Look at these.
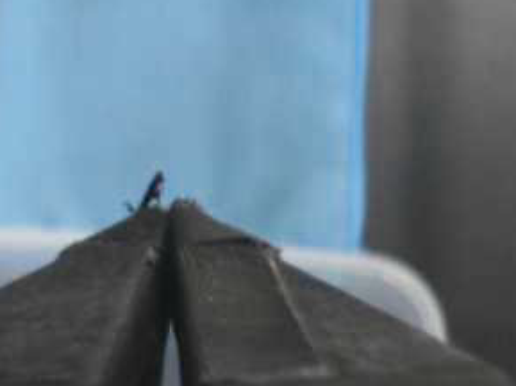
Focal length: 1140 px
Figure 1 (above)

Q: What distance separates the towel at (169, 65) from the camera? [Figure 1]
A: 41.8 cm.
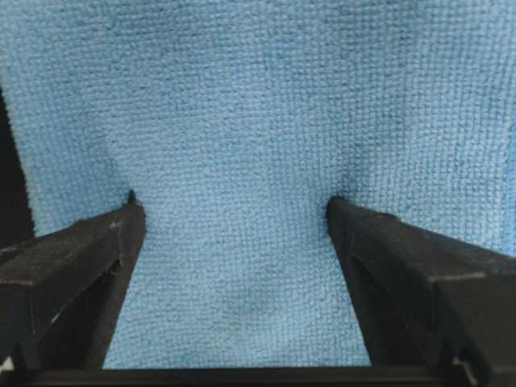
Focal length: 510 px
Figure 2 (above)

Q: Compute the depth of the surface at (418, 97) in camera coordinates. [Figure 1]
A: 42.9 cm.
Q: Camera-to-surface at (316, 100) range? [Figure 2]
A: 15.4 cm.
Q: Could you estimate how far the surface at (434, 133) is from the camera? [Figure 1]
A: 42.5 cm.
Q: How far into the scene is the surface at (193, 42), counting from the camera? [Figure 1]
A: 42.2 cm.
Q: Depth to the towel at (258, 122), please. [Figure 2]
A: 15.5 cm.
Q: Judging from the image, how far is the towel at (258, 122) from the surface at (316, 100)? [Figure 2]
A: 1.9 cm.
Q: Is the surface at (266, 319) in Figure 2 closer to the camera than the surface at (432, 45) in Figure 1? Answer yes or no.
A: Yes.
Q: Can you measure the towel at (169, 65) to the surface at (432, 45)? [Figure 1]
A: 10.1 cm.
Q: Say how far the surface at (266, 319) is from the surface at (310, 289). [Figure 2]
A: 1.8 cm.
